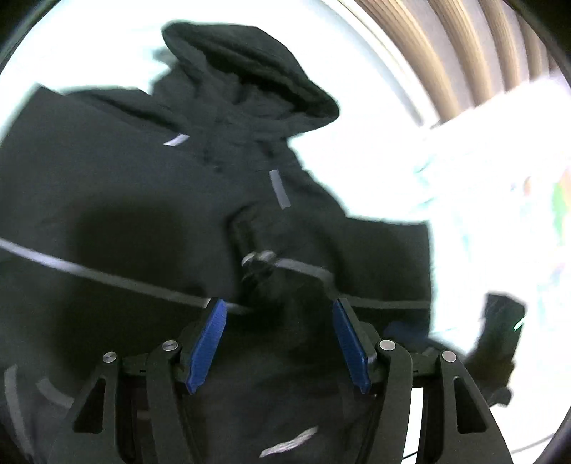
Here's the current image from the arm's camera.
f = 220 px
**Looking at this photo, would you say the point at (212,120) is nearer to the camera than the point at (160,144)? Return a boolean.**
False

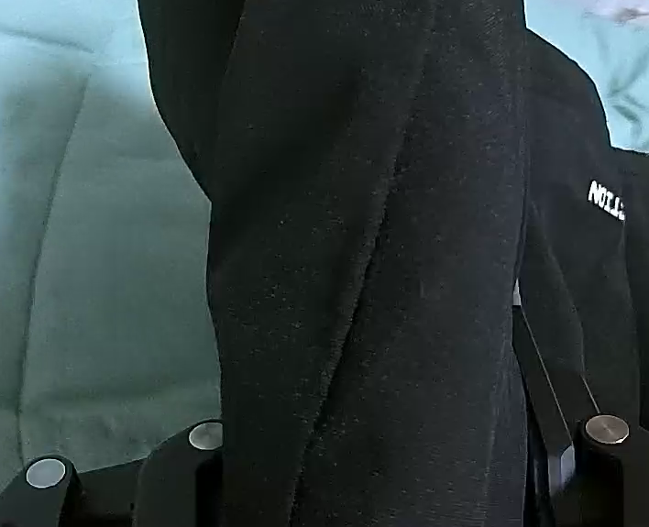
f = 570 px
**Looking at this photo, would you say the point at (146,399) is nearer to the camera than the point at (76,64)? Return a boolean.**
True

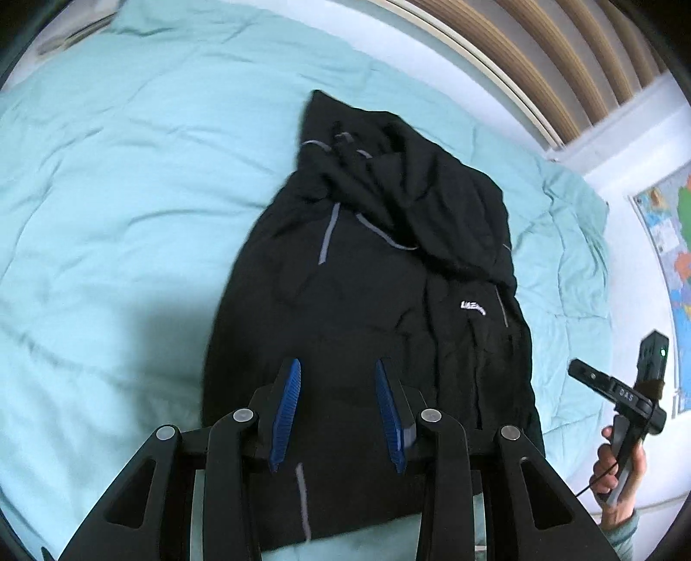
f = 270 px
**Looking at this photo, would you say the point at (379,251) is nearer to the camera than the point at (224,179)? Return a boolean.**
False

